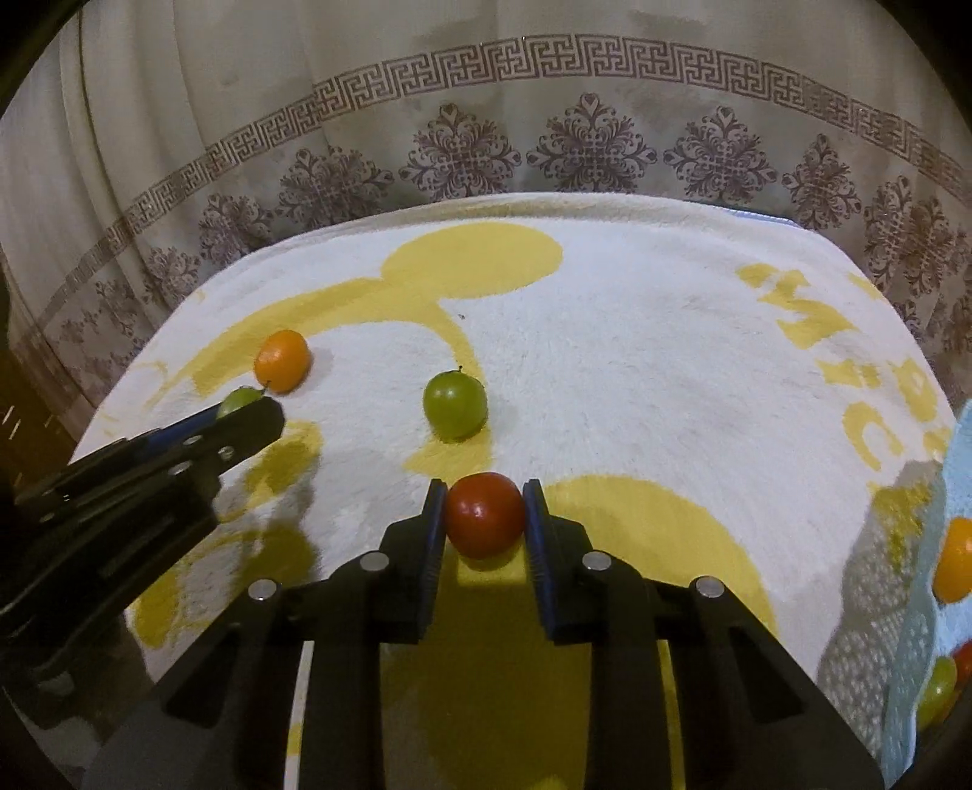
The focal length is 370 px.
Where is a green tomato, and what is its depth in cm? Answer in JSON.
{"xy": [454, 401], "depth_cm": 16.3}
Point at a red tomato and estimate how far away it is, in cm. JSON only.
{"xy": [484, 514], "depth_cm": 10.6}
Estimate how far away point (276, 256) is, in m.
0.369
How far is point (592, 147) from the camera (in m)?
0.329
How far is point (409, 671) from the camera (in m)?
0.108
